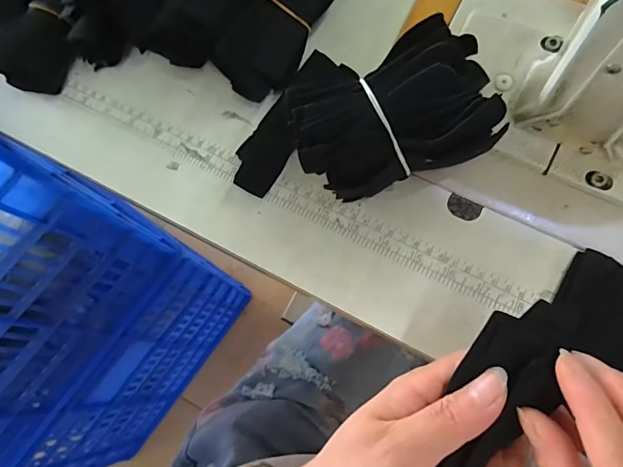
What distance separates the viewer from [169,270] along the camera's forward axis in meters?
0.724

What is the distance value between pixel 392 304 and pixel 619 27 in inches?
7.90

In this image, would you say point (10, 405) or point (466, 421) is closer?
point (466, 421)

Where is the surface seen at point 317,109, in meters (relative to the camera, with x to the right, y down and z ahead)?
(0.005, -0.075, 0.260)

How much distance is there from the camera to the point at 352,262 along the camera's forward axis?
0.308 metres

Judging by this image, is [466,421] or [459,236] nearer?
[466,421]

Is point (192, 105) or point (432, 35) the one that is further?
point (192, 105)

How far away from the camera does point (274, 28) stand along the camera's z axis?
0.346 metres

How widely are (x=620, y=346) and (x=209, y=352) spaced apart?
95.5cm

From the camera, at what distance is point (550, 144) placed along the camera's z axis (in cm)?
28.5

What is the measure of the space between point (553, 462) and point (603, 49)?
18.9 cm

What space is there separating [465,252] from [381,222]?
6.4cm

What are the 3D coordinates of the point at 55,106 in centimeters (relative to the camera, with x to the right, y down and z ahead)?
(-21.4, -10.8, 39.5)

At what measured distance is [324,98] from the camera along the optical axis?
26.5 centimetres

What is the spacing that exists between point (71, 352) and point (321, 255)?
505 mm

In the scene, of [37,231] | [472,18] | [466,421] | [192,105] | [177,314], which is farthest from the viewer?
[177,314]

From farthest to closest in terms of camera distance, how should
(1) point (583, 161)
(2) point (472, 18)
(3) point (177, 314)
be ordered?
(3) point (177, 314)
(2) point (472, 18)
(1) point (583, 161)

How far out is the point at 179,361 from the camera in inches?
38.22

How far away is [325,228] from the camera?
31.8 centimetres

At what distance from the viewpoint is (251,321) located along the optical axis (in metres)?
1.090

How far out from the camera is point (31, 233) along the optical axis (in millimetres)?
485

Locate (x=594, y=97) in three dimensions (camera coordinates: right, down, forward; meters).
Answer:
(0.154, -0.074, 0.216)

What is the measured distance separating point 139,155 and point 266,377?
0.828 feet
